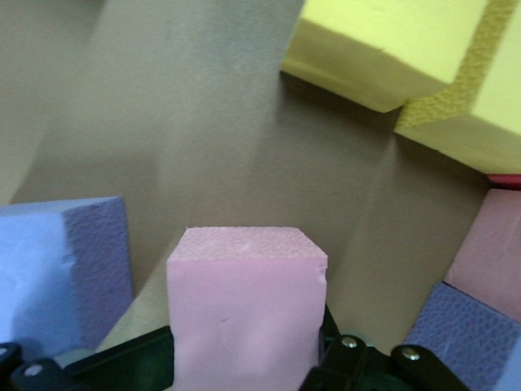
nearest fingertip candidate the pink block at (247, 287) vs the lilac block at (476, 341): pink block
